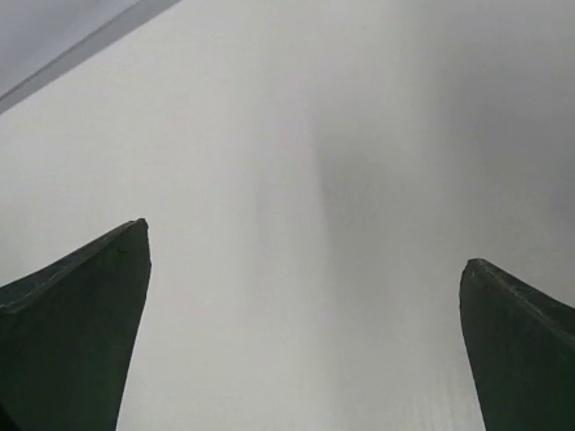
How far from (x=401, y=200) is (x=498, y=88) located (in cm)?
5.0

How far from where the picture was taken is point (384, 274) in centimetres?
20.5

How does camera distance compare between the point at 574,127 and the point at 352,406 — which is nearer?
the point at 574,127

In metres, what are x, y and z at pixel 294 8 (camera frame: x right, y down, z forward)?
(0.003, -0.086, 0.232)

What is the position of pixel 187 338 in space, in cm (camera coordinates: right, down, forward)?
(-4.7, 5.9, 27.3)

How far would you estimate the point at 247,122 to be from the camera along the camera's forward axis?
0.25m

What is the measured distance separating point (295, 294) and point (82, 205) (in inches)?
6.41

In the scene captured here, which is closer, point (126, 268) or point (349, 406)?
point (126, 268)

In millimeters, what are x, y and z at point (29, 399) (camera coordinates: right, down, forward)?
(-41, 29, 91)

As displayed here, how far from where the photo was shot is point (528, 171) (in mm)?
173

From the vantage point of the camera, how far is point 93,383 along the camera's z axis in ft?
0.38

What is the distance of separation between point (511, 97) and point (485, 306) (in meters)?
0.08

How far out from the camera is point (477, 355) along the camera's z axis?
0.428 ft

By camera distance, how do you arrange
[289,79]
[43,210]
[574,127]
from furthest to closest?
[43,210] > [289,79] > [574,127]

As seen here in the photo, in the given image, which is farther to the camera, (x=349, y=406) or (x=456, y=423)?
(x=349, y=406)

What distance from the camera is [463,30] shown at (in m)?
0.19

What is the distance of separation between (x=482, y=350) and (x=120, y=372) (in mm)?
84

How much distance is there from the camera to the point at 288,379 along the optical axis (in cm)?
23.3

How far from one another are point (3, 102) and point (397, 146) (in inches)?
12.47

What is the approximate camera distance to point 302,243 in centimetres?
22.9

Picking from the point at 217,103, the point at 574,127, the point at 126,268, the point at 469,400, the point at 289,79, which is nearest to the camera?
the point at 126,268

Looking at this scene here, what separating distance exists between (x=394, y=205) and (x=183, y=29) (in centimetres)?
14.5

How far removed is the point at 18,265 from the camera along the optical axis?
38.0 centimetres
